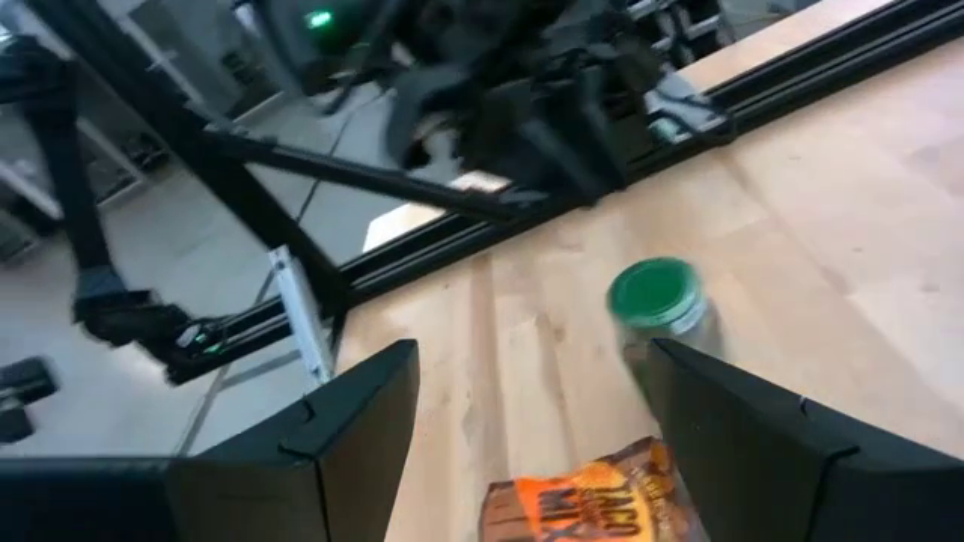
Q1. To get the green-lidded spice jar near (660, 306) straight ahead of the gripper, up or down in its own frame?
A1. down

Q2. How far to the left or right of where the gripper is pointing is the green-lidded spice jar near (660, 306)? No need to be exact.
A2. 70 mm right

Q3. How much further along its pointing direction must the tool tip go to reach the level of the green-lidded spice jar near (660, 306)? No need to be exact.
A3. ~109 mm

